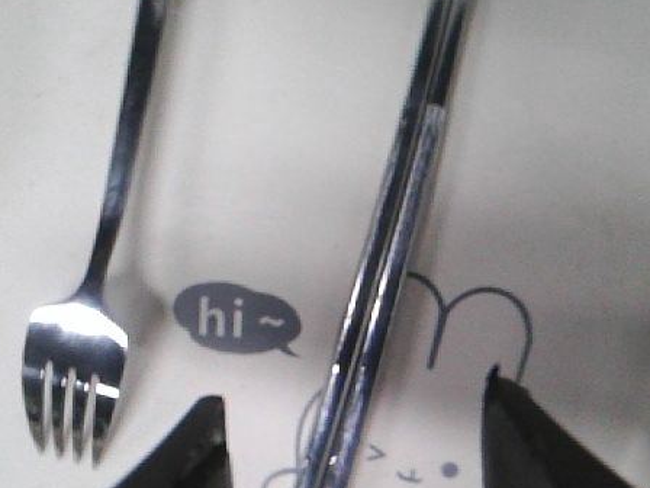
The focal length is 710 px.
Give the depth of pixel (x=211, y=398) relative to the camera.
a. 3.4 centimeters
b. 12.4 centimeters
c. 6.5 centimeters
b.

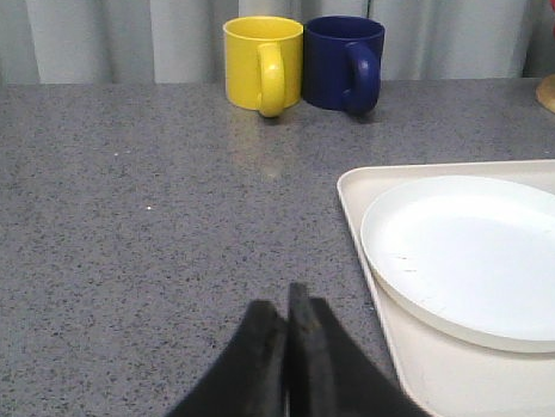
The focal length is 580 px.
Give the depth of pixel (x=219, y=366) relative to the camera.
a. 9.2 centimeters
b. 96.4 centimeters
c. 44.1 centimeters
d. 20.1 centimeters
a.

